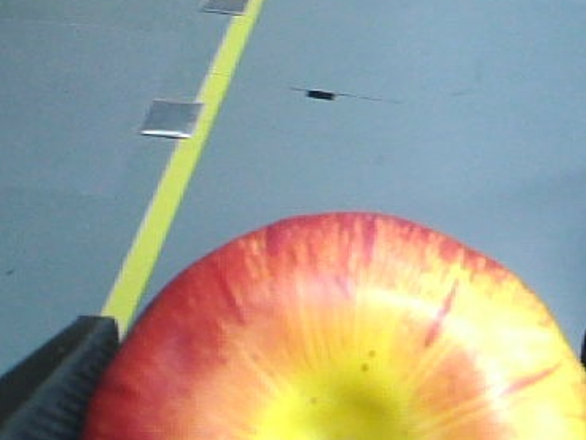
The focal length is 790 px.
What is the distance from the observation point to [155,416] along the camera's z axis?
0.370 ft

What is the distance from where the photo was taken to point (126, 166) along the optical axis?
1.711 metres

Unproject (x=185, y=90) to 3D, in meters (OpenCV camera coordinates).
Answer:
(-0.250, -0.304, 1.844)

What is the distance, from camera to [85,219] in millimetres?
1633

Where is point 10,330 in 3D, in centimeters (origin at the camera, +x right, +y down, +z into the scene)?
(-50.8, 19.8, 148.9)

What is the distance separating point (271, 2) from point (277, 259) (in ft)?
6.528

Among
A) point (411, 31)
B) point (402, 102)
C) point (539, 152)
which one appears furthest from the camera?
point (411, 31)

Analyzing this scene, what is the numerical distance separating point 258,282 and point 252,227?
1.453 metres

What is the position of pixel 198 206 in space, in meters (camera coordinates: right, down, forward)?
(-0.192, -0.028, 1.617)

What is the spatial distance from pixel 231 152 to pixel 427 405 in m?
1.608

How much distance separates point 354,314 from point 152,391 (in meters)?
0.030

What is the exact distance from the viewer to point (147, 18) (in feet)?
6.675

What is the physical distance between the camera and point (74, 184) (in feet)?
5.571

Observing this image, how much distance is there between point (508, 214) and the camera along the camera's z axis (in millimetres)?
1513

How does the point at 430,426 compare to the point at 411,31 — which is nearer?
the point at 430,426

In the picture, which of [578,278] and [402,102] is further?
[402,102]

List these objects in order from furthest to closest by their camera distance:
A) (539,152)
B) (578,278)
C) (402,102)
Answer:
(402,102) → (539,152) → (578,278)

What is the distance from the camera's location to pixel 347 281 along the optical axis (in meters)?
0.115

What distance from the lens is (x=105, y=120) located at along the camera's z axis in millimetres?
1808

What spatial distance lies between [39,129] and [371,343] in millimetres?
1811

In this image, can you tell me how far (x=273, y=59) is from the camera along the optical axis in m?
1.880

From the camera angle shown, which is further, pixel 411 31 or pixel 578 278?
pixel 411 31

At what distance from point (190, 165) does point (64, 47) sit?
1.828 feet
